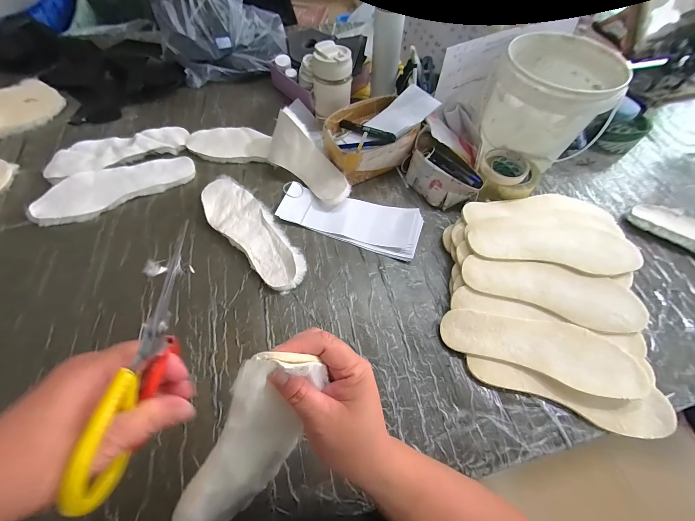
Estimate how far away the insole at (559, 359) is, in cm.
42.9
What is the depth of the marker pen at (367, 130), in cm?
58.4
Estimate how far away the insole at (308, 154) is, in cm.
59.0
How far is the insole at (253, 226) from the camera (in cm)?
53.0
